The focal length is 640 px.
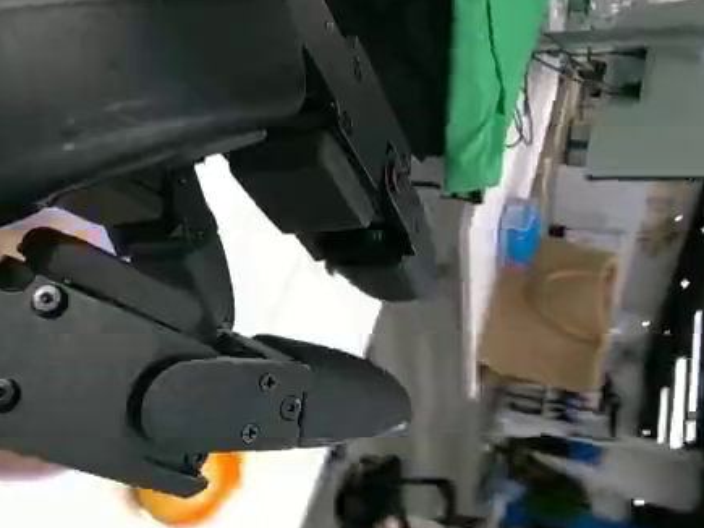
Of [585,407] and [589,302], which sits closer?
[589,302]

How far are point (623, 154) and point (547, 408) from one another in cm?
492.1

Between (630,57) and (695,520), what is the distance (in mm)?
4896

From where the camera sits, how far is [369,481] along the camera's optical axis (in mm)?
1878

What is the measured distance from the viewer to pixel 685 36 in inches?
49.57

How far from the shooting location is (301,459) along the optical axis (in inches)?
26.01

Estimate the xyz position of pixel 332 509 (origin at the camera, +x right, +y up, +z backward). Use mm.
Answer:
(-60, -744, -1902)

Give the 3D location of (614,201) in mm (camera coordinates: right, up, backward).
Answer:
(2455, 585, -6140)

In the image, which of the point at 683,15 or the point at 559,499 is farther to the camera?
the point at 559,499

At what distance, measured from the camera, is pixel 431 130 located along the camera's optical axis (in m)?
0.88

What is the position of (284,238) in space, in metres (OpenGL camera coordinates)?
(-0.060, 0.022, -0.557)

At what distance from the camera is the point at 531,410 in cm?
574.5

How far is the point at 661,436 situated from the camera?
535.7 centimetres

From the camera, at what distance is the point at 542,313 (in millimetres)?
1334

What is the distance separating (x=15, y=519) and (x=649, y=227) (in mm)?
6397

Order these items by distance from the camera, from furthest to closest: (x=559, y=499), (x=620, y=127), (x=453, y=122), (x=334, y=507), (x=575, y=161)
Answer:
(x=575, y=161)
(x=559, y=499)
(x=334, y=507)
(x=620, y=127)
(x=453, y=122)

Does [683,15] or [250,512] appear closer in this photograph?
[250,512]

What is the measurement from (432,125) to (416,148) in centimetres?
4.7

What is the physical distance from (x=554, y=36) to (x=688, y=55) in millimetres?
255

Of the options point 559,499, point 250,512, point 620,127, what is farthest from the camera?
point 559,499

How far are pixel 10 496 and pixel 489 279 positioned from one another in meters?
1.10

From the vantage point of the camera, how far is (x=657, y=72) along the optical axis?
4.238 feet

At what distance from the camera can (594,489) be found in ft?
17.55
